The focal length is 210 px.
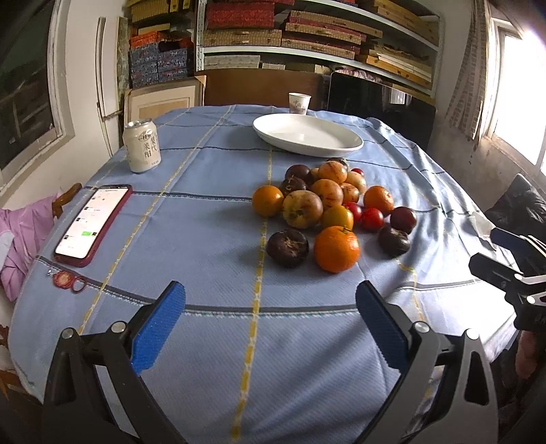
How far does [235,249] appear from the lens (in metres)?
0.21

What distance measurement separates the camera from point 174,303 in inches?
3.64

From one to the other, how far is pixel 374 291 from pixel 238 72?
1.53 metres

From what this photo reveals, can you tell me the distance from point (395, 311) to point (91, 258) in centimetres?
28.5

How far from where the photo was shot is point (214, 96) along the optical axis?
4.046 ft

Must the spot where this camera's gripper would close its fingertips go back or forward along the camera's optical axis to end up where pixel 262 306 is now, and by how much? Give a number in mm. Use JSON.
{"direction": "forward", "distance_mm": 29}

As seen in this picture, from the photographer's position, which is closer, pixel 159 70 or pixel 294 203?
pixel 294 203

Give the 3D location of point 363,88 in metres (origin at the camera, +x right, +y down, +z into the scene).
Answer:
(0.648, -0.951, 1.127)

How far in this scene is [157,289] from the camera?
168 mm

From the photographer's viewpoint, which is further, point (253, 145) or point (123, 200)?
point (253, 145)

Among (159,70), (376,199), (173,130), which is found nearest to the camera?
(376,199)

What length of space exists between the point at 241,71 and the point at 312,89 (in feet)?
1.68

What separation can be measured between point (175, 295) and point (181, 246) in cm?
12.5

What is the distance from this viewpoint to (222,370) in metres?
0.11

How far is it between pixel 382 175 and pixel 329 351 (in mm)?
375

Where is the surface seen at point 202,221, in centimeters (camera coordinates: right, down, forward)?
(-8.1, -0.4, 24.2)

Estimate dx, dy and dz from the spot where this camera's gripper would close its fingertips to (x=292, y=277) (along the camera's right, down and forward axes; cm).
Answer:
(2.1, 1.3, 5.7)

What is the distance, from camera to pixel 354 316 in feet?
0.49

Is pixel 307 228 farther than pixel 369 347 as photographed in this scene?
Yes

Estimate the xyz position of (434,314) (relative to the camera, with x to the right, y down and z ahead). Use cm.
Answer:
(16.0, 8.6, 14.3)

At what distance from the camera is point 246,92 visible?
123.8 centimetres

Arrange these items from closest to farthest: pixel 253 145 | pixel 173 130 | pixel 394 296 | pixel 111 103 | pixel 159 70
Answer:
pixel 394 296
pixel 253 145
pixel 173 130
pixel 111 103
pixel 159 70

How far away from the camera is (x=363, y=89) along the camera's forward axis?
1136 mm

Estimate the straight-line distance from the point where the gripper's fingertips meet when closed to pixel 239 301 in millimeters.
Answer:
50

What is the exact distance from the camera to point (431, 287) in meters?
0.17

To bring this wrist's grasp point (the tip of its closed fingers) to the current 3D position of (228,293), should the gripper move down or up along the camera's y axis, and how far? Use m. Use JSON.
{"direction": "down", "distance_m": 0.023}

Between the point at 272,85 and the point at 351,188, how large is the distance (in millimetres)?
1320
